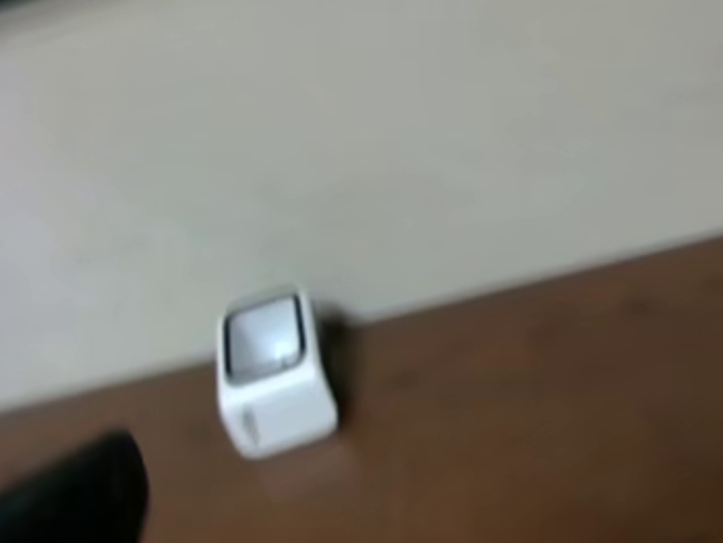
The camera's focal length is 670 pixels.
The point at column 701, row 13 vs the point at column 27, row 166: is the first one nearer the camera? yes
Now find how far the point at column 467, row 7 is from the point at column 446, row 185. (in metres) 0.160 meters
The point at column 336, row 396 is how far from the camera? (in metres) 0.623 meters
Would you say the point at column 697, row 427 is behind the point at column 36, row 372, depth-wise, from the camera's view? no
How far does the point at column 446, row 185 lie from the point of view of this shot? (in metres) 0.616 meters
Would the point at column 467, row 7 be more than 0.34 meters from the camera in this shot? yes
The point at column 697, row 427 is how far from the point at column 701, row 13? (in metres) 0.336 meters
